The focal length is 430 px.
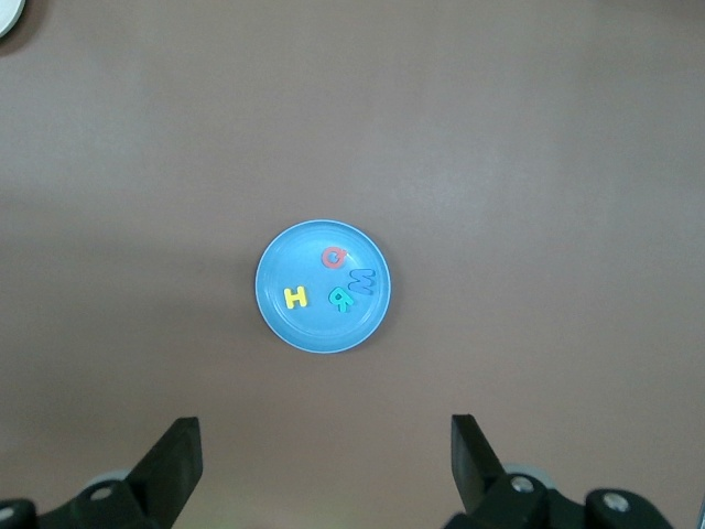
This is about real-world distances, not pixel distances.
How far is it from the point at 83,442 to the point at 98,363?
0.455 feet

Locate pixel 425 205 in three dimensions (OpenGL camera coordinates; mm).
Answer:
(104, 90, -630)

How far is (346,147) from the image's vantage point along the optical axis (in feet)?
2.045

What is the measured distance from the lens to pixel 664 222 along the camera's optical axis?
2.038 feet

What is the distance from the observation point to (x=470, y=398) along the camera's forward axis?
660 millimetres

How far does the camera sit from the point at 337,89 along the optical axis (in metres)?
0.615

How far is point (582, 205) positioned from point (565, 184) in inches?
1.57

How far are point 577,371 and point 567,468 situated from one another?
0.159 meters

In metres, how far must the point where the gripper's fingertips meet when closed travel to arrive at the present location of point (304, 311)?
0.487

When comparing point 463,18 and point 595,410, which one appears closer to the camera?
point 463,18

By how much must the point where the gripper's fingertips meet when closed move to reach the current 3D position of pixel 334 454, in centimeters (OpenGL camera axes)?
(-2.2, -24.1, -51.4)

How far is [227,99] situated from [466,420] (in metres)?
0.607

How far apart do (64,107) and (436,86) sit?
552mm

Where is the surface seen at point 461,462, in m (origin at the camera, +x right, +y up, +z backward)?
(0.034, -0.063, -0.135)

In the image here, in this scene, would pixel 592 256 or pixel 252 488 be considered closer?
pixel 592 256

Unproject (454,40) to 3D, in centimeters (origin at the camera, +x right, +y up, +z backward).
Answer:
(14.1, 32.2, -60.2)

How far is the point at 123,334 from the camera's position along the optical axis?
66.6 centimetres

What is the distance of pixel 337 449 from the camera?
0.677 meters

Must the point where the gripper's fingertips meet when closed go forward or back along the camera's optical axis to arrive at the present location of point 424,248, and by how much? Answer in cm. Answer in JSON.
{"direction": "forward", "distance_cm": 47.3}

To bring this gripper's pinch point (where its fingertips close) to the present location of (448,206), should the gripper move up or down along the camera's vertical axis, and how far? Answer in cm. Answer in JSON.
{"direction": "up", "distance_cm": 14.8}

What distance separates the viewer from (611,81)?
0.602m

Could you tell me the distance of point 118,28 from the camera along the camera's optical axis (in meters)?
0.615

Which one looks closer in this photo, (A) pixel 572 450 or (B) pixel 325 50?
(B) pixel 325 50

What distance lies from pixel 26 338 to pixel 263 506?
465 millimetres

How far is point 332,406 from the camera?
0.669 m
